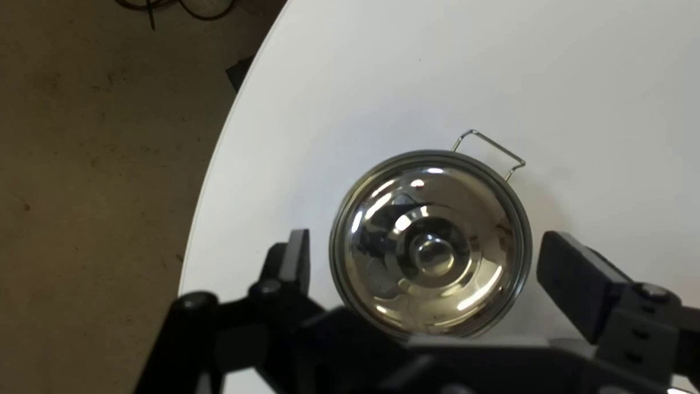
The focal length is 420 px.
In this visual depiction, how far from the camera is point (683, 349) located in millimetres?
114

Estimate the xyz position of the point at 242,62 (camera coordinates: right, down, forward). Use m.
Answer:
(-0.222, -0.276, 0.863)

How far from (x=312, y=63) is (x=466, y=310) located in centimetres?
16.3

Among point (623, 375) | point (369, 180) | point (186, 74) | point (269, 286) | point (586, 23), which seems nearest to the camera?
point (623, 375)

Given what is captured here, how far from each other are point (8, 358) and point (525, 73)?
1.304 metres

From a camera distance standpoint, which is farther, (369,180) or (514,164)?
(514,164)

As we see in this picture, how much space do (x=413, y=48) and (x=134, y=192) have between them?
932mm

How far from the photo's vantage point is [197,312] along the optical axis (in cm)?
10.1

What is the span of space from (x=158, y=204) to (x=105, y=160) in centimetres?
16.6

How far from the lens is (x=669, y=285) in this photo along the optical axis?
0.817 ft

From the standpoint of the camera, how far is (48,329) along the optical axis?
3.334 feet

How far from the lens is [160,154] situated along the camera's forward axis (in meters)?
0.988

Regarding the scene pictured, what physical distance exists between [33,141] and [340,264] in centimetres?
110.0

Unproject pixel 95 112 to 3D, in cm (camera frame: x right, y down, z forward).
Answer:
(-60.5, -20.1, 99.2)

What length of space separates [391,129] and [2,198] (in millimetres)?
1147

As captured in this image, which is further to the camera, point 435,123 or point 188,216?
point 188,216

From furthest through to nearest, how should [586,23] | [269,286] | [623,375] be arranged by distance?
[586,23], [269,286], [623,375]

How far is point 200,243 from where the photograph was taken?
255 mm

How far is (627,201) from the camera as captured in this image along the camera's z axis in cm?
24.7

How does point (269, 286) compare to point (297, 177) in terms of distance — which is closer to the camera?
point (269, 286)

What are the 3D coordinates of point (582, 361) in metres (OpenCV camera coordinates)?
(0.051, 0.036, 0.093)

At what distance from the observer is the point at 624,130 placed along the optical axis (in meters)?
0.246

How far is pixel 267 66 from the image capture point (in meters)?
0.251
